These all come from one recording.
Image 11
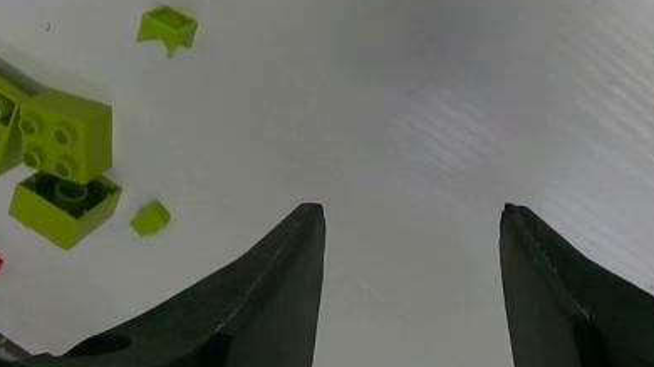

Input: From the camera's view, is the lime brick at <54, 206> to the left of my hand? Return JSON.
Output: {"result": true}
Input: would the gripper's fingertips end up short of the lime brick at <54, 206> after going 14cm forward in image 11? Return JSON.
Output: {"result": false}
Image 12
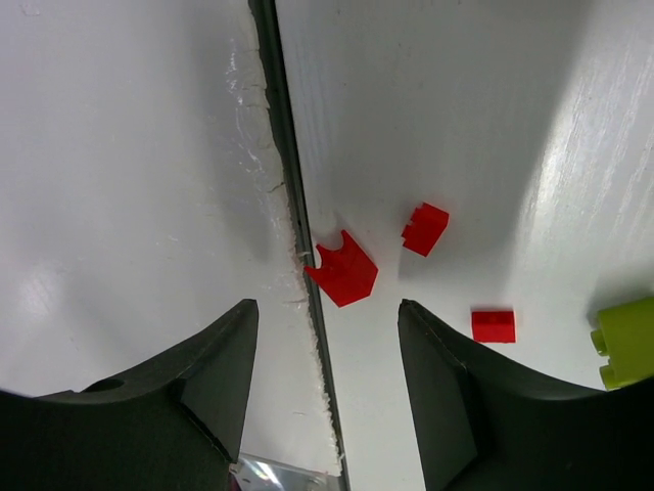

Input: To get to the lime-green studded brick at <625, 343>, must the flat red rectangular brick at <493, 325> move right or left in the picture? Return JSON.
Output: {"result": "right"}
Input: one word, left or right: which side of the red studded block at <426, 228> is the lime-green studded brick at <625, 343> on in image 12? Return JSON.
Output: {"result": "right"}
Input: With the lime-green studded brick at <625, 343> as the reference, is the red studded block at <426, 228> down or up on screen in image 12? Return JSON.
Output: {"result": "up"}
